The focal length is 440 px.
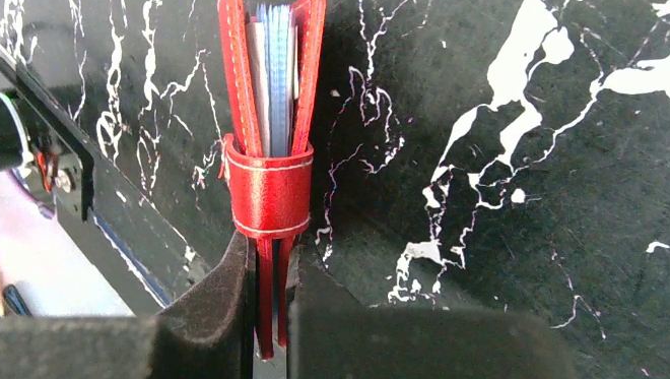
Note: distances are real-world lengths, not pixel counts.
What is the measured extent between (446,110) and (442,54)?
17mm

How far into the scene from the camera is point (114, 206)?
313 millimetres

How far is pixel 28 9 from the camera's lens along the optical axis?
296 millimetres

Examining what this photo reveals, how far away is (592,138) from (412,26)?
6.1cm

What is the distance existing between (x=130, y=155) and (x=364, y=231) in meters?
0.175

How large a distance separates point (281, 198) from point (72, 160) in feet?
0.895

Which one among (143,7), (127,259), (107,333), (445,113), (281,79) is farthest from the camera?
(127,259)

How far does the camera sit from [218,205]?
0.229 metres

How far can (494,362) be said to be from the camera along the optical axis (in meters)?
0.032

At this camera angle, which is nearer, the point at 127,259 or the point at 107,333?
the point at 107,333

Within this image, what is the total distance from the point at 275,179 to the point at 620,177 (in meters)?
0.090

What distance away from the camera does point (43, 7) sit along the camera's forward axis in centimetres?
28.1

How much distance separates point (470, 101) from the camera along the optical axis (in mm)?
136

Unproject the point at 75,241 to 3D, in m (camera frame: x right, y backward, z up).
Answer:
(-0.234, -0.378, -0.047)

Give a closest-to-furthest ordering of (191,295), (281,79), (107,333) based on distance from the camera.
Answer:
(107,333), (191,295), (281,79)

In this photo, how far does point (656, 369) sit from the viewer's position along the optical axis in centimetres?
13.0

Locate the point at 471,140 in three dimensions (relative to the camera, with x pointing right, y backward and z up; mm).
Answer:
(42, -140, 15)

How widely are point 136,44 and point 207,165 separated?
0.256 feet

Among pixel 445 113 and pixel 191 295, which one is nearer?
pixel 191 295

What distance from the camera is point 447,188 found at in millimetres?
150

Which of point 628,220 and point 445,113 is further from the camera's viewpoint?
point 445,113

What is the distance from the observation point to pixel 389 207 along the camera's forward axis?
0.545ft

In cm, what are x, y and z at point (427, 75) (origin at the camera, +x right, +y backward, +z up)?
(2.9, -14.2, 3.6)
